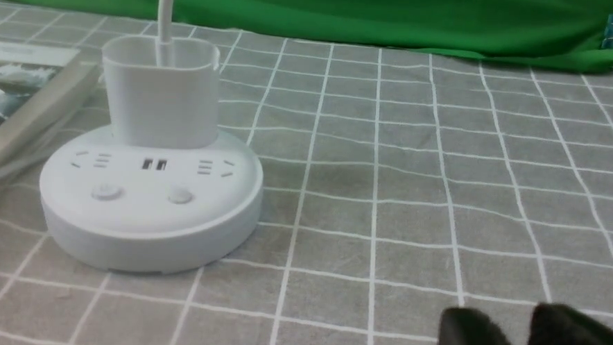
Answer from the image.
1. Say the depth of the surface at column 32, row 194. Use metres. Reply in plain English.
The surface at column 32, row 194 appears at a camera distance of 0.391 meters.
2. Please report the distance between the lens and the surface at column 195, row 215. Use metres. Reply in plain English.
The surface at column 195, row 215 lies at roughly 0.345 meters from the camera.
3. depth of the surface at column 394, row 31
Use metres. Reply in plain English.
By my estimate, the surface at column 394, row 31 is 0.639 meters from the camera.
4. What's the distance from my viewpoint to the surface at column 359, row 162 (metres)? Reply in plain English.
The range from the camera to the surface at column 359, row 162 is 0.458 meters.
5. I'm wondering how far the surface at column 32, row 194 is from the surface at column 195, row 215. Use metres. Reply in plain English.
Going straight from the surface at column 195, row 215 to the surface at column 32, row 194 covers 0.121 meters.
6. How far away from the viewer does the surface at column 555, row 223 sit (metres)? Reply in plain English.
Seen from the camera, the surface at column 555, row 223 lies at a depth of 0.417 meters.
